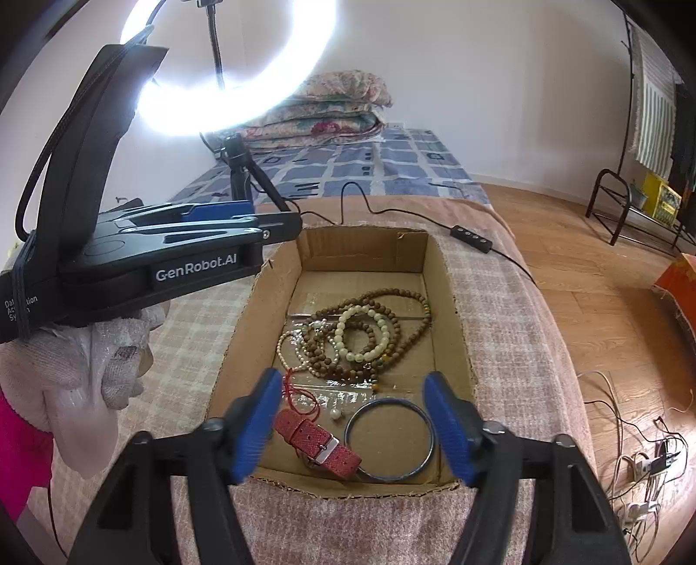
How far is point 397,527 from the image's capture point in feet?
0.47

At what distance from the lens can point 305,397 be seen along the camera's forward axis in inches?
8.71

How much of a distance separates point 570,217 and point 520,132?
1.934ft

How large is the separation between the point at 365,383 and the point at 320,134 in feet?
3.41

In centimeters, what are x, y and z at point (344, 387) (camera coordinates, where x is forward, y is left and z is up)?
(22.7, 0.5, -7.5)

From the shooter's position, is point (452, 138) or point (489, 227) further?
point (452, 138)

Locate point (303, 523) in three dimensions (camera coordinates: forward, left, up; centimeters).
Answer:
(14.9, 3.5, -16.7)

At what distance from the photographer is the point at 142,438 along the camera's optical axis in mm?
59

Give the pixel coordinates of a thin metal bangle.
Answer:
(389, 439)

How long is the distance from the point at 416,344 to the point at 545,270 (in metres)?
0.90

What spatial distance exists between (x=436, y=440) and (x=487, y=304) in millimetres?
175

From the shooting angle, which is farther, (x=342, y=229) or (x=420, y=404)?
(x=342, y=229)

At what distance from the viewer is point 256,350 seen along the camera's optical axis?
0.745ft

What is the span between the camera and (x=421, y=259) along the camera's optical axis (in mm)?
313

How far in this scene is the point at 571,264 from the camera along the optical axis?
32.99 inches

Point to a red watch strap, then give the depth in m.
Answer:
(320, 443), 0.141 m

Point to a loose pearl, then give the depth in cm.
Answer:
(335, 415), 20.7 cm

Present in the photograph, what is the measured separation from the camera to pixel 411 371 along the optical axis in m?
0.23

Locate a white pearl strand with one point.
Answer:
[289,348]

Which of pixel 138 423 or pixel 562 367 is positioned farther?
pixel 562 367

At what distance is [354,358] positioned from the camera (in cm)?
23.2

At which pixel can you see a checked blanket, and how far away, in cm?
[500,313], 27.4 cm

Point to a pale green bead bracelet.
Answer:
(363, 330)
